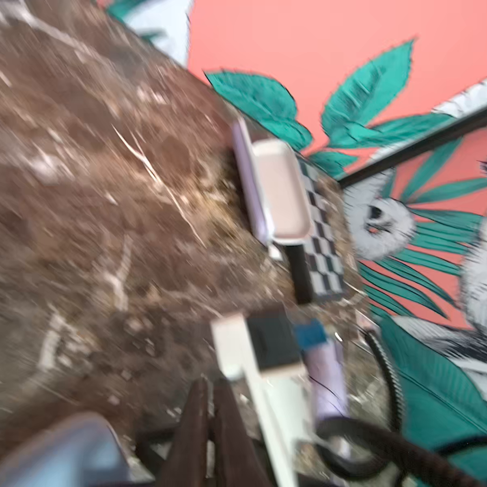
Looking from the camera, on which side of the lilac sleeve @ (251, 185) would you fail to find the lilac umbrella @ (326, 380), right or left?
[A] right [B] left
B
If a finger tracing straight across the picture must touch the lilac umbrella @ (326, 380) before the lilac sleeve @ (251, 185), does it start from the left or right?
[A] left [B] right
B
